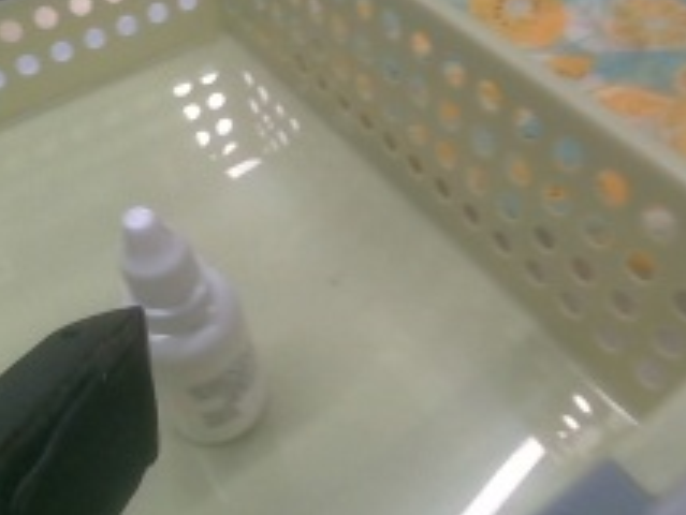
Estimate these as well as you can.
> For this image, is the spot at pixel column 127, row 43 less than 14 centimeters away from the camera? Yes or no?
No
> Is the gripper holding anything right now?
It doesn't appear to be holding anything, though its dark finger is right beside the bottle in view.
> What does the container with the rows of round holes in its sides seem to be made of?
It looks like it's made of smooth, shiny plastic.
> whats closer to the camera the spot at pixel column 378, row 407 or the bottle located at column 191, row 333
Comparing the spot at pixel column 378, row 407 with the bottle located at column 191, row 333, the nearer to the camera is the bottle located at column 191, row 333.
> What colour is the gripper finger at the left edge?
Black or very dark grey
> Which has the larger depth value, the spot at pixel column 275, row 403 or the spot at pixel column 681, row 465?
From the camera's viewpoint, the farther of the spot at pixel column 275, row 403 and the spot at pixel column 681, row 465 is the spot at pixel column 275, row 403.
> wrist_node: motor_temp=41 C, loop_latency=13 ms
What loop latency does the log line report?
The log line reports a loop latency of 13 ms.
> Now find how far the bottle located at column 191, row 333 is from the spot at pixel column 674, row 246. (Unit: cm)
distance from the spot at pixel column 674, row 246 to the bottle located at column 191, row 333 is roughly 11.6 centimeters
